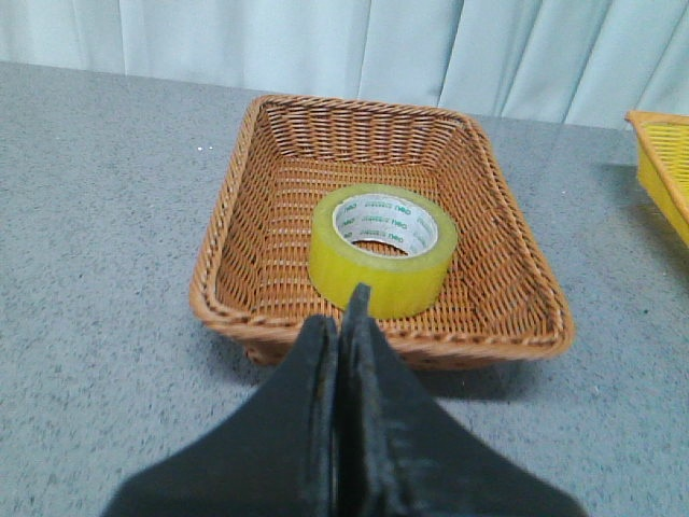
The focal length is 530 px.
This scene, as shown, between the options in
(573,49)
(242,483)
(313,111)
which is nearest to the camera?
(242,483)

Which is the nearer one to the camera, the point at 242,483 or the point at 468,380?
the point at 242,483

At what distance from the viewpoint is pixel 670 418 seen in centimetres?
36.9

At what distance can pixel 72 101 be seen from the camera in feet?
2.098

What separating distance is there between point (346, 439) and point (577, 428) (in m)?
0.319

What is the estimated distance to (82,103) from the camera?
64.0cm

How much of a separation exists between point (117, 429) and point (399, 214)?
0.253m

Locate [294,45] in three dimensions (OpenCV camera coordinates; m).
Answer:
(-0.067, -0.249, 0.700)

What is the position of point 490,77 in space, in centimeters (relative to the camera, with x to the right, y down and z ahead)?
(19.7, -21.4, 72.0)

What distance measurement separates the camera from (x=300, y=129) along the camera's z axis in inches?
22.43

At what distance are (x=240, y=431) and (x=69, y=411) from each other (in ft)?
0.986

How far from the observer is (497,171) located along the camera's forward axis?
1.602 feet

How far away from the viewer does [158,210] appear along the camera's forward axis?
1.600 feet

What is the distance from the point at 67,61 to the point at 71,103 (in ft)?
0.358

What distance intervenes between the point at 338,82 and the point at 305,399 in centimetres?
69.0

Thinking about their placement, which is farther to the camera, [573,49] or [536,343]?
[573,49]

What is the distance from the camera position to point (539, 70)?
726 millimetres

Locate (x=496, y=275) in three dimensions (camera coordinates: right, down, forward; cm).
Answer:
(11.8, 3.2, 41.3)

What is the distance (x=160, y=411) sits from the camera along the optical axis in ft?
1.067

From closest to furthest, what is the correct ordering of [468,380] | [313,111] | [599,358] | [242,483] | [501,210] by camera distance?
[242,483]
[468,380]
[599,358]
[501,210]
[313,111]

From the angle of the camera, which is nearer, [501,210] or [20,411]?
[20,411]

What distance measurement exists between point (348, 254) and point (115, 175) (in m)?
0.289

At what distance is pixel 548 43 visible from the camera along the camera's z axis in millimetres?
701
